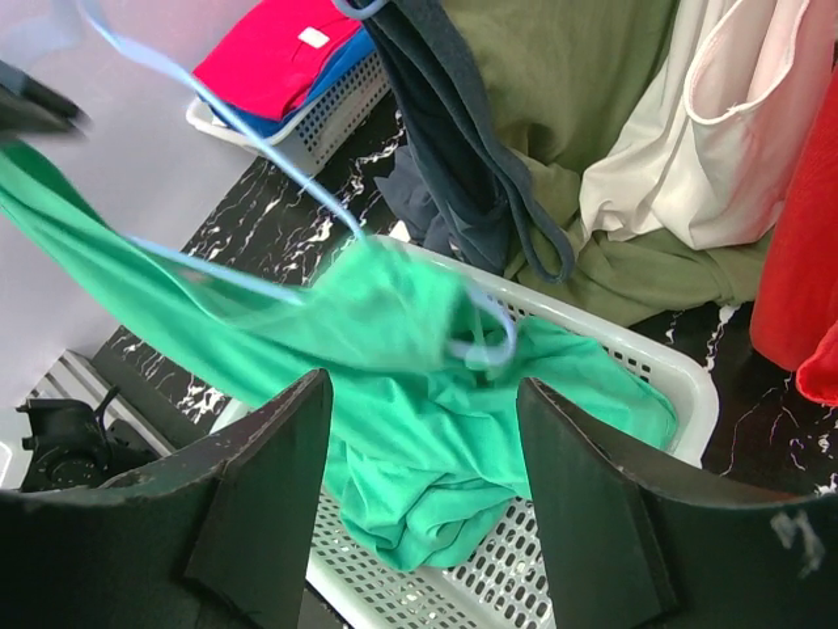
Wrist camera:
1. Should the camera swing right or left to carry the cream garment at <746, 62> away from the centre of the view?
left
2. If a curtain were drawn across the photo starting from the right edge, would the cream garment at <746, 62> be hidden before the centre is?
yes
